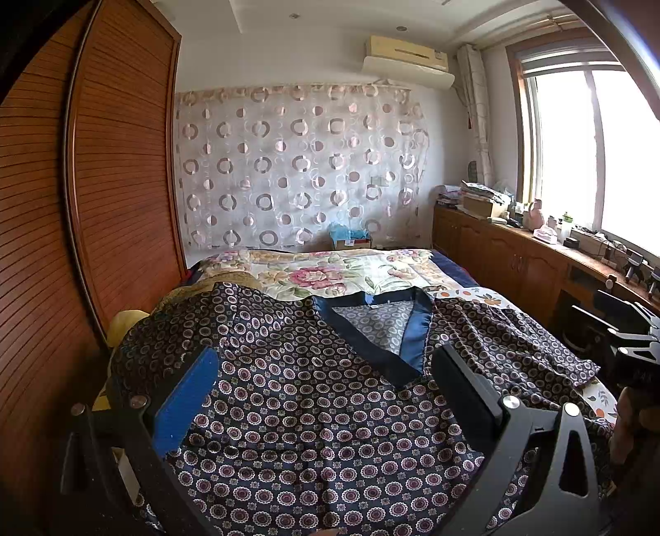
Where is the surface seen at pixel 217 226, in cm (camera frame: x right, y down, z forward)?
(-91.1, -45.2, 205.8)

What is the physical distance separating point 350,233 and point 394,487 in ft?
6.709

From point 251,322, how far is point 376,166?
2064mm

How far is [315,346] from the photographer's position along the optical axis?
35.6 cm

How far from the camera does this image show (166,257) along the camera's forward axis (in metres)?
1.050

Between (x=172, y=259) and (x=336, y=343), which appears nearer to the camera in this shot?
(x=336, y=343)

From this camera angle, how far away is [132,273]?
76.2 cm

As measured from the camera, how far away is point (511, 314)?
15.77 inches

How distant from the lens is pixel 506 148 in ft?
5.065

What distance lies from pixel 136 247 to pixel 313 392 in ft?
2.985

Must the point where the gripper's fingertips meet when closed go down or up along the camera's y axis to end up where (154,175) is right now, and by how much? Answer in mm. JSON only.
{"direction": "up", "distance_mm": 494}

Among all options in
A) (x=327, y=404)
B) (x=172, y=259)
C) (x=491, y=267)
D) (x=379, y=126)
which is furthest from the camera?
(x=379, y=126)

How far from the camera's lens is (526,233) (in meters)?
1.291

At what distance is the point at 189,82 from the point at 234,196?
1202 mm

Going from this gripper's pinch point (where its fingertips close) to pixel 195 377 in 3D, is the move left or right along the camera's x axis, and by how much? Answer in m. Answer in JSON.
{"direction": "left", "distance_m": 0.049}

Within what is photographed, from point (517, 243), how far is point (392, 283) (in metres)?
0.985

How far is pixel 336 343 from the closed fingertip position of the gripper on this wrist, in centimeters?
23.8

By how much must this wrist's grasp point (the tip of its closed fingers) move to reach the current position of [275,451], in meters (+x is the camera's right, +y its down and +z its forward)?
(-0.045, 0.131, 0.072)

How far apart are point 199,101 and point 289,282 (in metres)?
1.821

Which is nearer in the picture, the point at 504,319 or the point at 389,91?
the point at 504,319

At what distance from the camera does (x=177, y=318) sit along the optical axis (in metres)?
0.302

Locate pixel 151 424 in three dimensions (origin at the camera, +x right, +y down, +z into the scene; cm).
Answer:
(-4.9, 4.2, 5.2)

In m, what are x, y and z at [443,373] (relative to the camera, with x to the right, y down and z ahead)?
(0.047, 0.037, 0.087)

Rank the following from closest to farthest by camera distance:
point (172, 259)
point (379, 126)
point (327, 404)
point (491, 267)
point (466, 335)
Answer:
1. point (327, 404)
2. point (466, 335)
3. point (172, 259)
4. point (491, 267)
5. point (379, 126)

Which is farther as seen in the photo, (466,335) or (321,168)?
(321,168)

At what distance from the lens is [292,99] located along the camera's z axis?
5.636ft

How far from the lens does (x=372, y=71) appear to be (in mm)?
1606
